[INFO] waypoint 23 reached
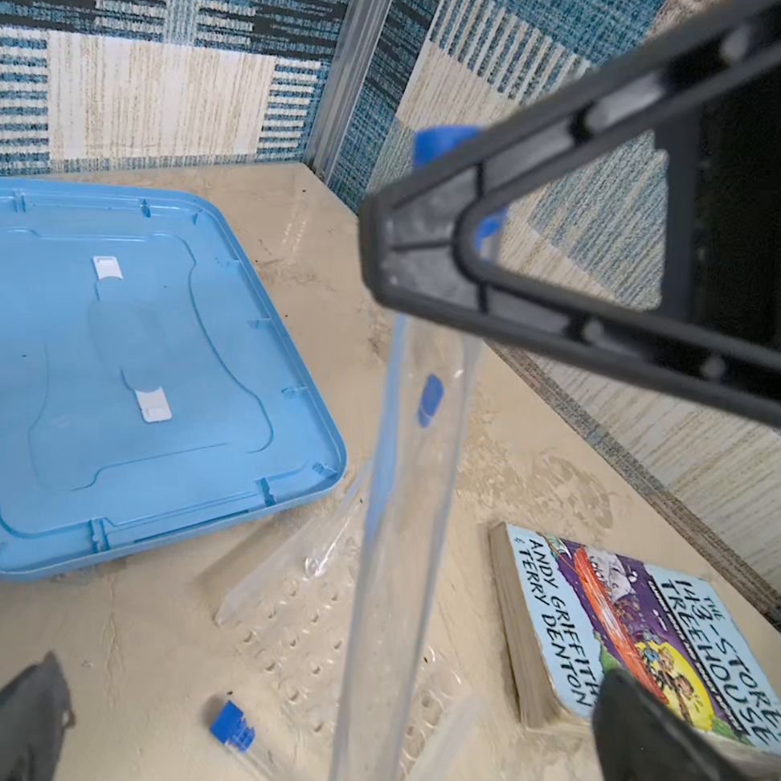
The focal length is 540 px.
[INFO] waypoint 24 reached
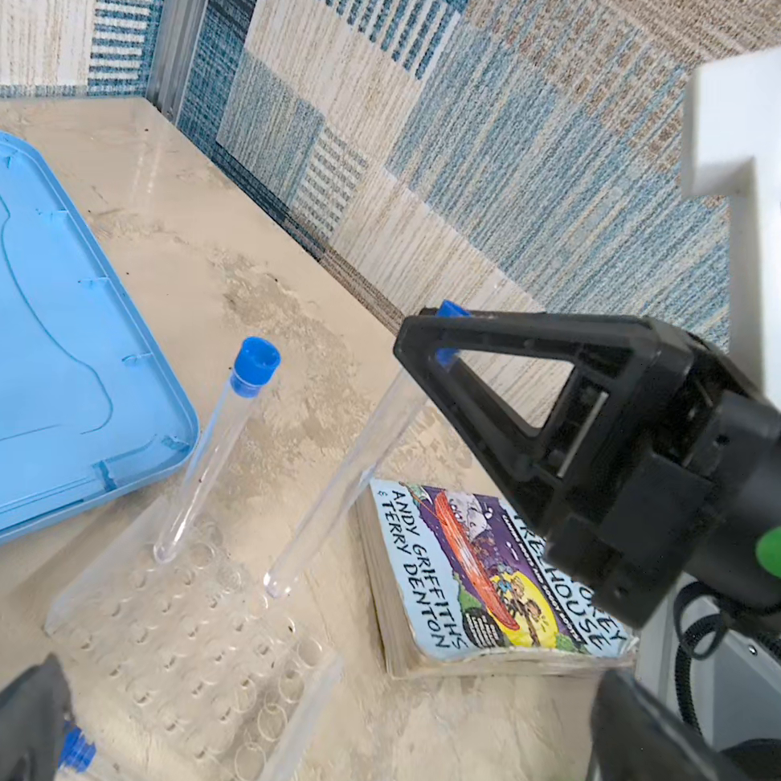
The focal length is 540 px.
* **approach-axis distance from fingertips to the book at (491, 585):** 8.7 inches
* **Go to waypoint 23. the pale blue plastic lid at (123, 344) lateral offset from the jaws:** left 5.8 inches
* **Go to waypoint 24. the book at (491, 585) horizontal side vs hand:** right
